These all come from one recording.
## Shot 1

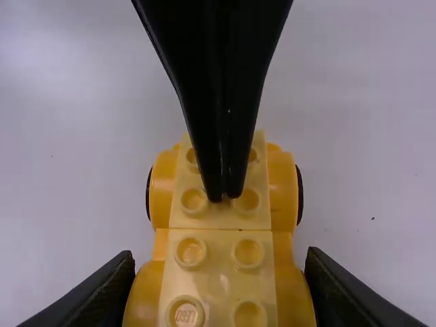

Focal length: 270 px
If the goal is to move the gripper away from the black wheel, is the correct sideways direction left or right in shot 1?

Left

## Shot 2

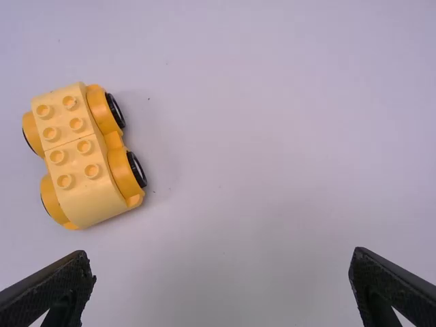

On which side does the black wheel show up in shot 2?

Left

